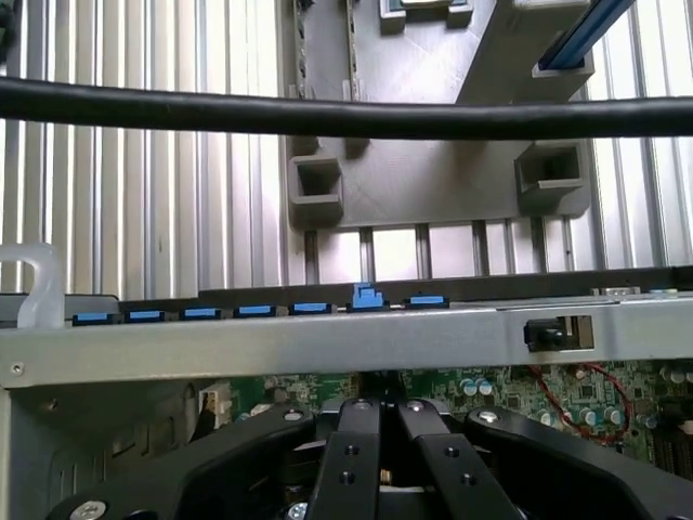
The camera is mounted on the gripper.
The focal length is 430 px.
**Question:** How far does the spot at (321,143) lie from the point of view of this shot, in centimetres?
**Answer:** approx. 30.1 centimetres

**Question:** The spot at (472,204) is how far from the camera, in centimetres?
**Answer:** approx. 29.6 centimetres

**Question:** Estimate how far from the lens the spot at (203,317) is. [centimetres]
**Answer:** approx. 15.0 centimetres

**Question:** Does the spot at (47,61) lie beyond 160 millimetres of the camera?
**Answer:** yes

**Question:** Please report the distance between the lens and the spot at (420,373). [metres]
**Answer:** approx. 0.273 metres

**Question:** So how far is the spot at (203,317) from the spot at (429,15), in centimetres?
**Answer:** approx. 27.4 centimetres

